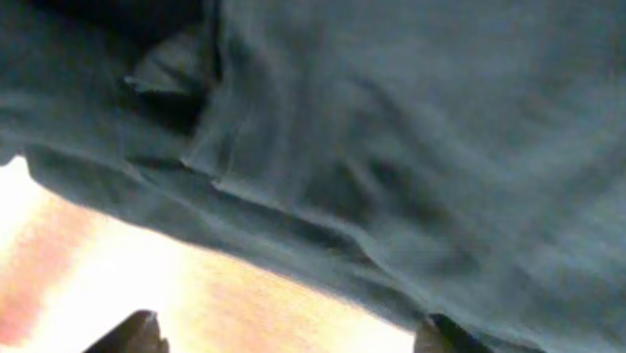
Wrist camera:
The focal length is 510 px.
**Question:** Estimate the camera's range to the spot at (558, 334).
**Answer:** 177 mm

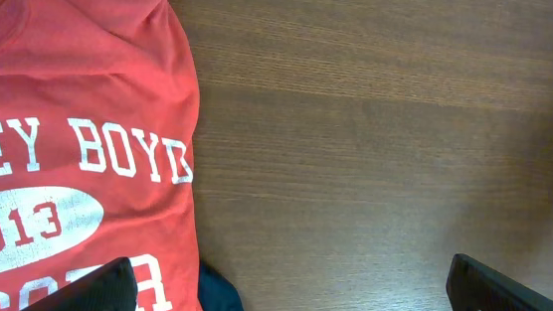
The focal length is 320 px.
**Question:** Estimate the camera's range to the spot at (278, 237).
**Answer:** 306 mm

